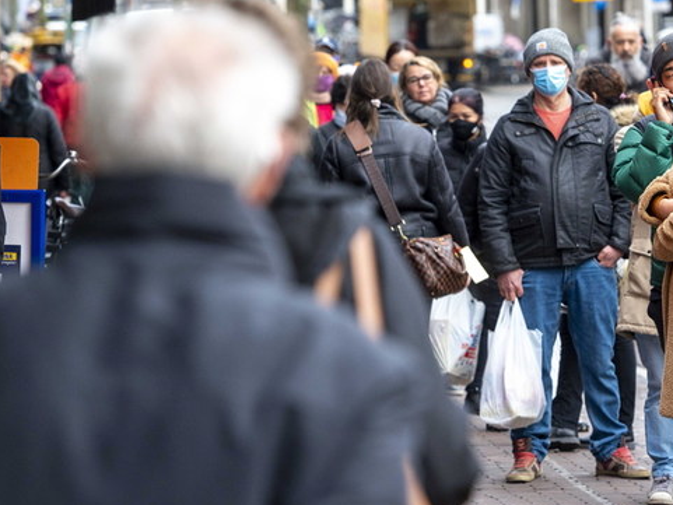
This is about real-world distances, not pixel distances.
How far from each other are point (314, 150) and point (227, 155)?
562 inches

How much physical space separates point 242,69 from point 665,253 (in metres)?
9.32

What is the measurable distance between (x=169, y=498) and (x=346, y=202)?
1417 millimetres

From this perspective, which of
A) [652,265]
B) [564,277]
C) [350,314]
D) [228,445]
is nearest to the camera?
[228,445]

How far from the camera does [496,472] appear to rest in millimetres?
18709

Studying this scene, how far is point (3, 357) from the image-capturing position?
4.20 metres

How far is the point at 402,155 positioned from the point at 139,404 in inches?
500

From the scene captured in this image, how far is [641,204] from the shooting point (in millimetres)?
14174

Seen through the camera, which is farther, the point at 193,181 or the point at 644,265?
the point at 644,265

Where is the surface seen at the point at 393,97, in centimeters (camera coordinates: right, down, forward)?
(25, -68, 1727)

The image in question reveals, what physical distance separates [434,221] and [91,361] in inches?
504

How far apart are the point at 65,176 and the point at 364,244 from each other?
27.4 meters

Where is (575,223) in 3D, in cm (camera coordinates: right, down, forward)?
(106, -13, 1750)

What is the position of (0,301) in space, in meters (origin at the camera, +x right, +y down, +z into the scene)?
(-0.36, 0.05, 4.29)

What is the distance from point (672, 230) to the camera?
1336 cm

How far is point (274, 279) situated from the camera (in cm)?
437

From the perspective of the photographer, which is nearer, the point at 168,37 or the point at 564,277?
the point at 168,37

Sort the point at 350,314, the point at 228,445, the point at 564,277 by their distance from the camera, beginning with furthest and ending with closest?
1. the point at 564,277
2. the point at 350,314
3. the point at 228,445

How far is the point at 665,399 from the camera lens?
550 inches

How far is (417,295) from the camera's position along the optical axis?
548 centimetres

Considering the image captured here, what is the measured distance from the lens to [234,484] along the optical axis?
4.08 m

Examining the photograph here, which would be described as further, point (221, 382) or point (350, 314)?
point (350, 314)

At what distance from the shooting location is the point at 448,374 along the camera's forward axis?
19.1 meters
